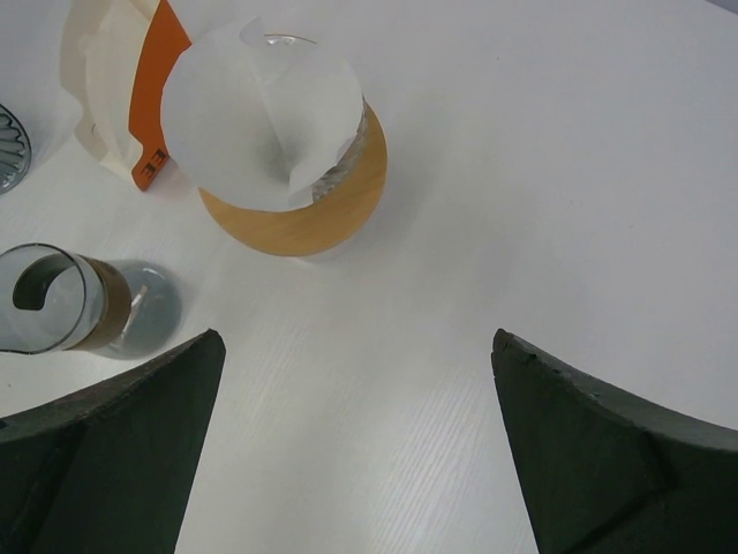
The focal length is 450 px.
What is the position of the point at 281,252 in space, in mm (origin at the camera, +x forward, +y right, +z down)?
(274, -53, -17)

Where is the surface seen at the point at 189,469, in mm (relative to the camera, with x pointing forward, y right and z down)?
(120, -48, 50)

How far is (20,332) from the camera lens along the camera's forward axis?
302 mm

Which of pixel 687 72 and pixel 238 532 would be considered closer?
pixel 238 532

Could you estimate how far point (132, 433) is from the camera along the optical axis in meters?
0.089

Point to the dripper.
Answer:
[302,214]

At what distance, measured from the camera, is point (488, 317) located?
0.410 m

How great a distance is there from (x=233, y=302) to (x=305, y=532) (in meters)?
0.211

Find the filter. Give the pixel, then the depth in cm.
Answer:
(260, 115), 25.9 cm

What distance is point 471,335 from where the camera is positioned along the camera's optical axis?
40.8 cm

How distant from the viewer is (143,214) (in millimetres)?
424

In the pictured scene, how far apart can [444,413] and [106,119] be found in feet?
1.240

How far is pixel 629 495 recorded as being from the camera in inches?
2.91

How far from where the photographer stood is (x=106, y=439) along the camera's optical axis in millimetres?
81

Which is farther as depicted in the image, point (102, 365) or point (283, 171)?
point (102, 365)

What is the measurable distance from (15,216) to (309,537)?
402 mm

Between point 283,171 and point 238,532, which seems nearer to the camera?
point 283,171

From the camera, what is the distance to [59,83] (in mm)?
440

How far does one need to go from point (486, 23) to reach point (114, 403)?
484 mm
